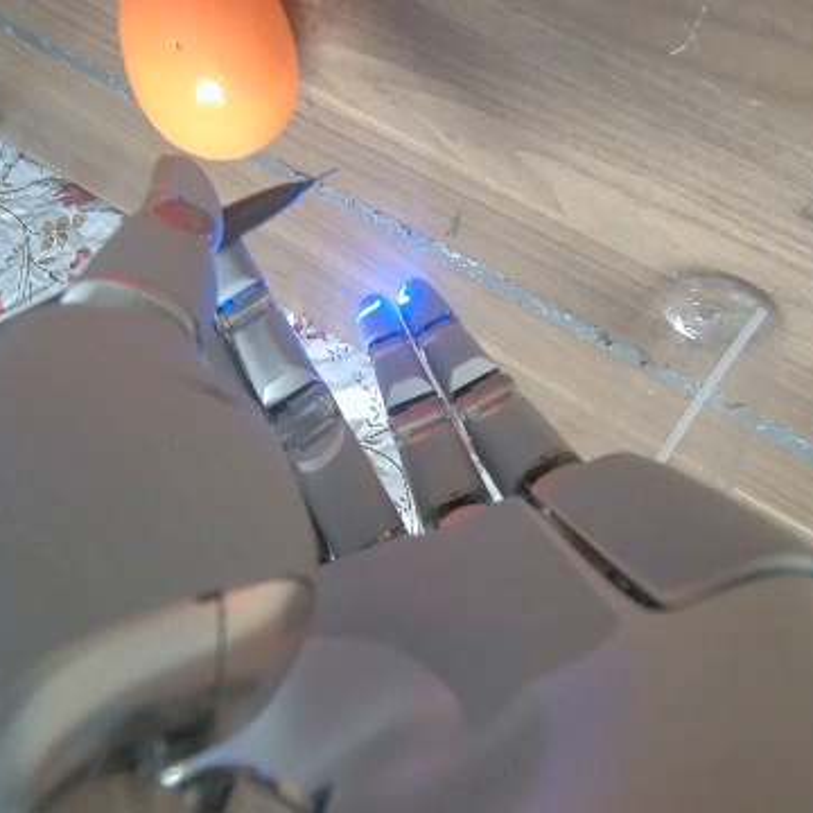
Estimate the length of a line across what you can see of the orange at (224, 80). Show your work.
Physical span ≈ 7.0 cm
Edges: (129, 80), (296, 80)
Apparent span = 296 - 129 = 167 px
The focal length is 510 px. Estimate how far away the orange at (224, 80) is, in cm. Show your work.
Depth = focal length * physical span / apparent span = 510 * 7.0 / 167 = 21.4 cm
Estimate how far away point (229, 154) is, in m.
0.230
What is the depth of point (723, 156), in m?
0.181
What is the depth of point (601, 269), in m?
0.262
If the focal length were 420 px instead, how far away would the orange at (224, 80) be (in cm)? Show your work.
Depth = focal length * physical span / apparent span = 420 * 7.0 / 167 = 17.6 cm
